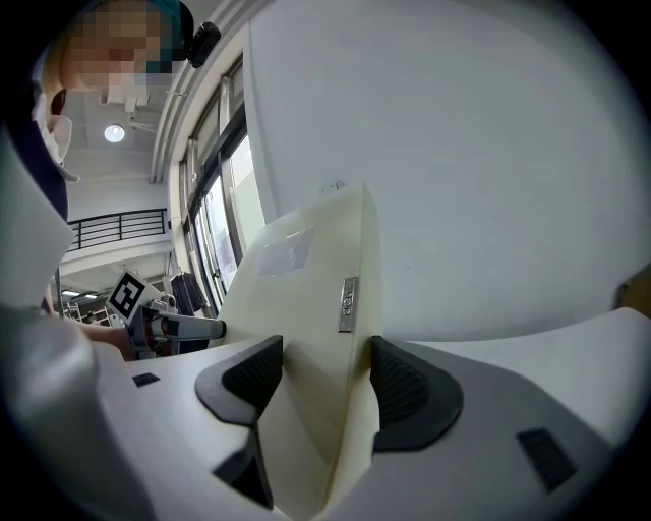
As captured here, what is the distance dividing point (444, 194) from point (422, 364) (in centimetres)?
44.7

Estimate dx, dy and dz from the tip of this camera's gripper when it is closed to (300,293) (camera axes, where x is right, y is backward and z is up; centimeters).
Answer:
(-1.4, -2.3, 2.5)

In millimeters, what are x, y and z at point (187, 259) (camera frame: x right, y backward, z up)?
(-3162, -2828, 19)

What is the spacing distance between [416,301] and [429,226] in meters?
0.226

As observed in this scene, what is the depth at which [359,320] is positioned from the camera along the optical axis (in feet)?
0.336

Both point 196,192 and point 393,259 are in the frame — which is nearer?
point 393,259

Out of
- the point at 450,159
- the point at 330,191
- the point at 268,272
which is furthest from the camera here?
the point at 330,191

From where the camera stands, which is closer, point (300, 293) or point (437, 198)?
point (300, 293)

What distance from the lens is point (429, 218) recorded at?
368 mm

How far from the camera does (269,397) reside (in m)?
0.084

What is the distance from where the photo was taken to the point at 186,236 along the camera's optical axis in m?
2.816

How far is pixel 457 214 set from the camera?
325mm

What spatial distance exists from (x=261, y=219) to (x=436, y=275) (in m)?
1.234

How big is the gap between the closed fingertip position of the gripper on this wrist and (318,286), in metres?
0.037

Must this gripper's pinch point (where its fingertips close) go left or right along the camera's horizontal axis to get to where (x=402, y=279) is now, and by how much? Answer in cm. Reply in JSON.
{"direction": "right", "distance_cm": 24.1}

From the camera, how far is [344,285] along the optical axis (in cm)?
11.5

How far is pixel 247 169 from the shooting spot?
125.3cm

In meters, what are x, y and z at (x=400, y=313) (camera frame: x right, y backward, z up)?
(0.242, -0.456, -0.173)

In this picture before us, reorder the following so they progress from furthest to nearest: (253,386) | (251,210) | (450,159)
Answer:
1. (251,210)
2. (450,159)
3. (253,386)

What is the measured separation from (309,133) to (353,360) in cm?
70.9

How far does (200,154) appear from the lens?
2.017m

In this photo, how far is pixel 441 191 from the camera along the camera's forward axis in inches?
13.18

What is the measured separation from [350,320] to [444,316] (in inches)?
17.86

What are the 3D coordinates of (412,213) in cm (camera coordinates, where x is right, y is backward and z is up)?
(24.5, -39.0, 13.5)

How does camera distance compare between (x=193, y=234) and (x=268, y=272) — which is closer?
(x=268, y=272)

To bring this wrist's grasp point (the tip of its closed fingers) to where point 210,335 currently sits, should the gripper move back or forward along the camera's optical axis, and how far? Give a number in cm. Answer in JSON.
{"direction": "forward", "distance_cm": 5.3}
